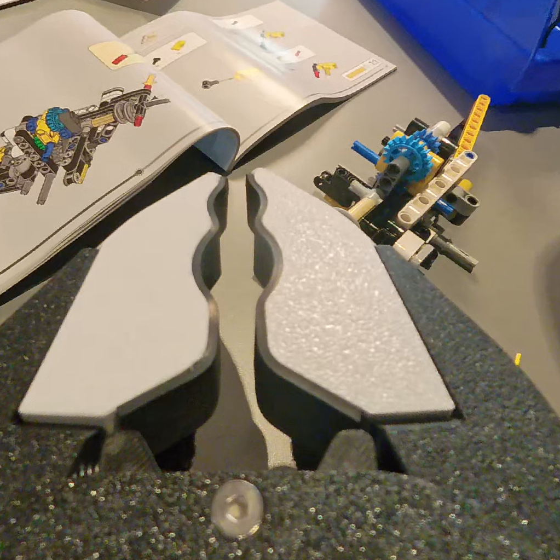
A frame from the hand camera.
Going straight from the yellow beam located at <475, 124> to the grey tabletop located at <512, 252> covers 3.2 in.
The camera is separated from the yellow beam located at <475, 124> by 10.7 in.
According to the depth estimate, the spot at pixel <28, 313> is 3.1 in from the camera.
